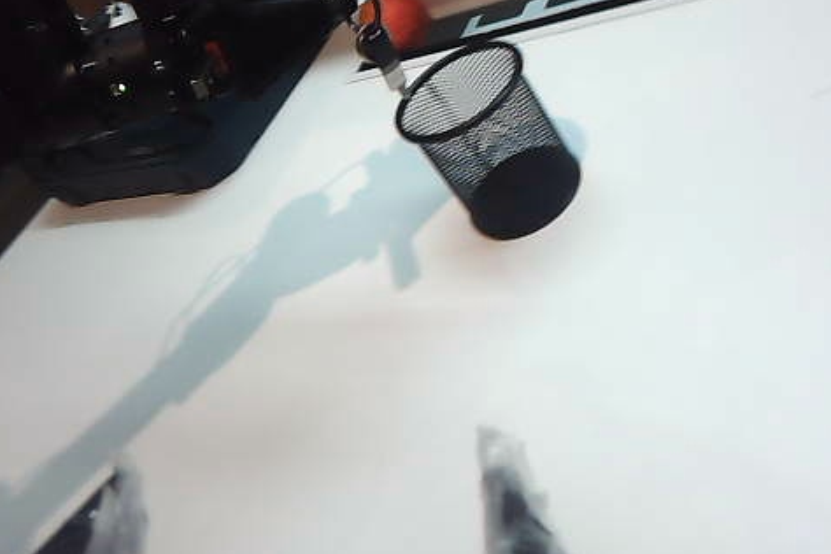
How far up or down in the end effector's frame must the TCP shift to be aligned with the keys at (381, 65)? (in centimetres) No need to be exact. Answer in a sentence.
In the end effector's frame, the vertical correction needed to align with the keys at (381, 65) is 12 cm down.

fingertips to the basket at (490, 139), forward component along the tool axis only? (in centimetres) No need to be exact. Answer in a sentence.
The gripper's remaining advance to be level with the basket at (490, 139) is 36 cm.

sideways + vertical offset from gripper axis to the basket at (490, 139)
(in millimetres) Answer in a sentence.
To line the gripper up with the basket at (490, 139) in its own frame, it should move 64 mm right and 153 mm down.

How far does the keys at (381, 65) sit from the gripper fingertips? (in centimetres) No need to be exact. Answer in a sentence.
Measured at the fingertips, my distance to the keys at (381, 65) is 40 cm.

